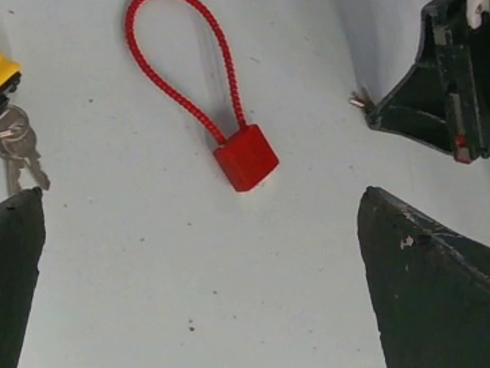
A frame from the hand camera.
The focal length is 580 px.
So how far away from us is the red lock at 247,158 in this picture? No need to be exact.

Roughly 36 cm.

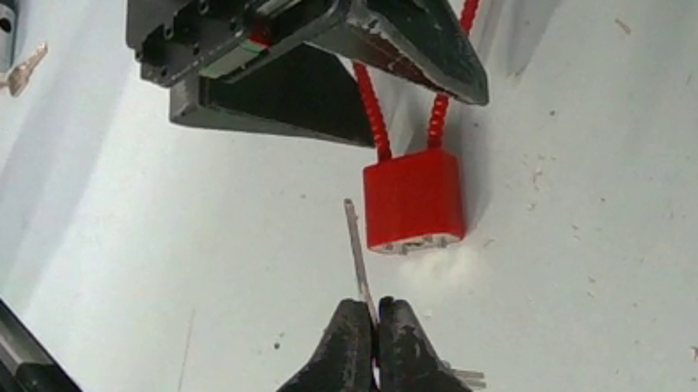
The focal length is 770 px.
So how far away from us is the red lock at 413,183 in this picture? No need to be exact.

Roughly 26 cm.

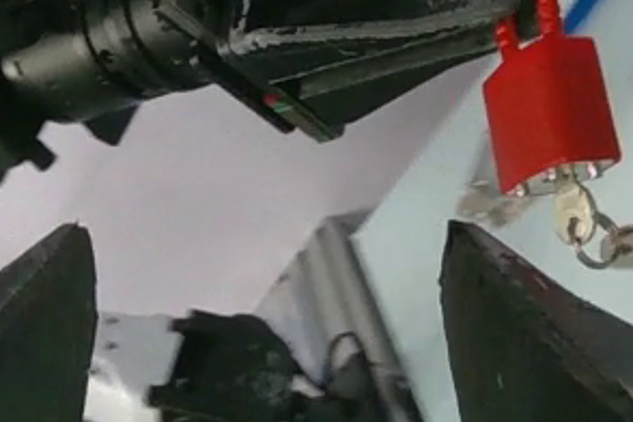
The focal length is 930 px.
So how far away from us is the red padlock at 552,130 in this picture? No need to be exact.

Roughly 21 cm.

